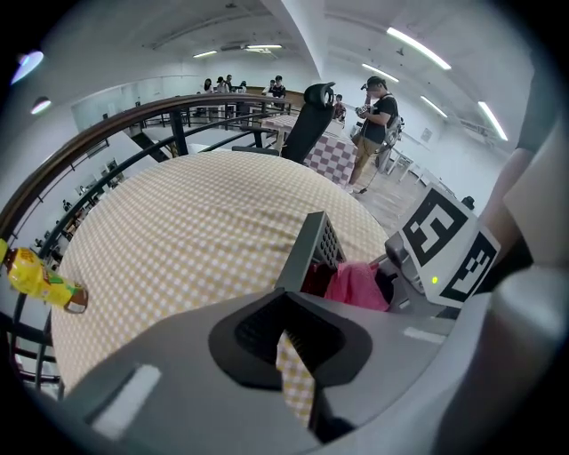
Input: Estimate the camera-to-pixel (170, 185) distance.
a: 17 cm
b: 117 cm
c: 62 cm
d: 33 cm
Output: d: 33 cm
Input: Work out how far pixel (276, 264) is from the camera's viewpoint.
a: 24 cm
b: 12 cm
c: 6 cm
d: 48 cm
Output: a: 24 cm
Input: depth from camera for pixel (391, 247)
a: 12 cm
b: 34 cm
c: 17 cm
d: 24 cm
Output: a: 12 cm
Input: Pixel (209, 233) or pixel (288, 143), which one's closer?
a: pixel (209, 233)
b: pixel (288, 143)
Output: a: pixel (209, 233)
